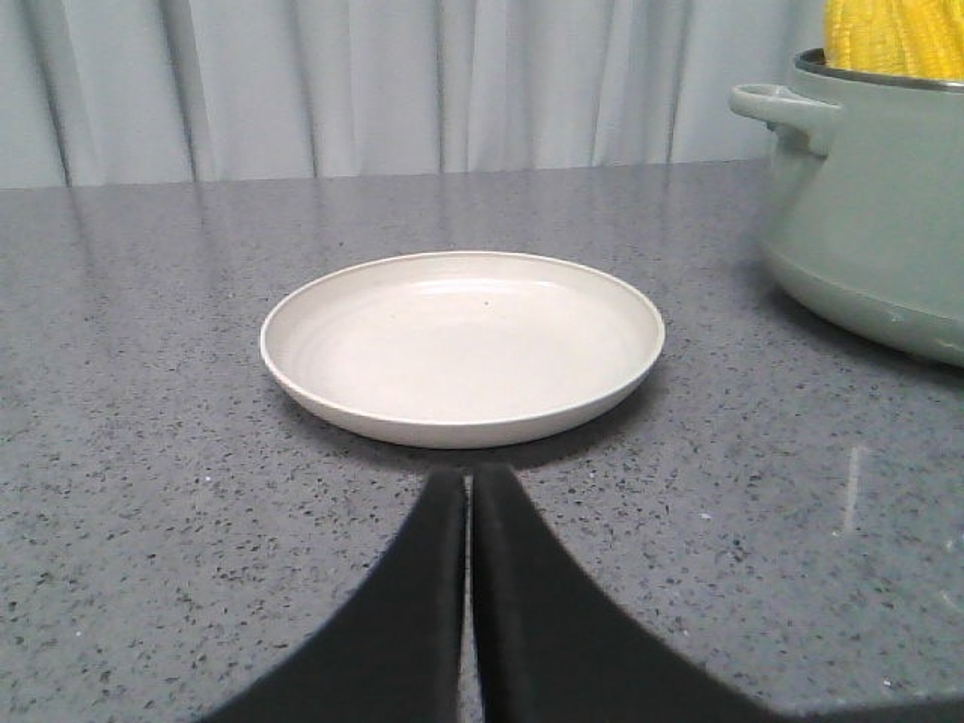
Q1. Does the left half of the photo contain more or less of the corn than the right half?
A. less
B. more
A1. A

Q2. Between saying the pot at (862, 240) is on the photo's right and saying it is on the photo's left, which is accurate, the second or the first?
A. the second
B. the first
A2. B

